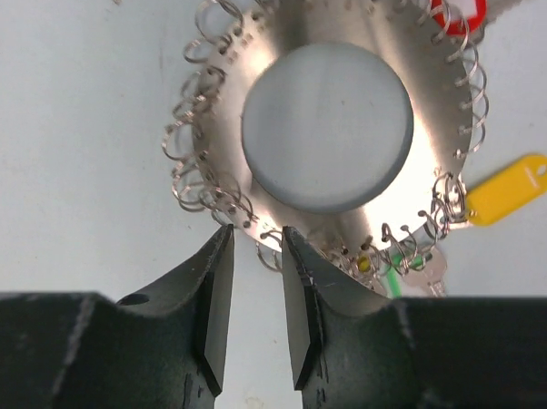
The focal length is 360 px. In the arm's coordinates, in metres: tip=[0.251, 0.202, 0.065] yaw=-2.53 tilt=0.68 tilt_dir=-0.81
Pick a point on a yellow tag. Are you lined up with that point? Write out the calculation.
Yellow tag: pixel (522, 182)
Going straight down, the gripper lands at: (270, 203)
Gap right in the picture ≈ 0.132 m
Gap up in the picture ≈ 0.012 m
Picture right, in the arm's axes = (cos(yaw), sin(yaw)) = (cos(-2.53), sin(-2.53)) = (-0.819, -0.574)
Picture up, in the arm's axes = (-sin(yaw), cos(yaw)) = (0.574, -0.819)
Move = gap right · picture right + gap up · picture up = 0.132 · (-0.819, -0.574) + 0.012 · (0.574, -0.819) = (-0.101, -0.086) m
New position = tip + move = (0.251, 0.202) + (-0.101, -0.086) = (0.150, 0.116) m
Length of the move = √((-0.101)² + (-0.086)²) = 0.133 m
Lined up (within 0.02 m)? 0.133 ≥ 0.02, so no
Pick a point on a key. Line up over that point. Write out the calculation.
Key: pixel (426, 279)
Going straight down, the gripper lands at: (270, 203)
Gap right in the picture ≈ 0.090 m
Gap up in the picture ≈ -0.046 m
Picture right, in the arm's axes = (cos(yaw), sin(yaw)) = (cos(-2.53), sin(-2.53)) = (-0.819, -0.574)
Picture up, in the arm's axes = (-sin(yaw), cos(yaw)) = (0.574, -0.819)
Move = gap right · picture right + gap up · picture up = 0.090 · (-0.819, -0.574) + (-0.046) · (0.574, -0.819) = (-0.100, -0.014) m
New position = tip + move = (0.251, 0.202) + (-0.100, -0.014) = (0.151, 0.188) m
Length of the move = √((-0.100)² + (-0.014)²) = 0.101 m
Lined up already (within 0.02 m)? 0.101 ≥ 0.02, so no
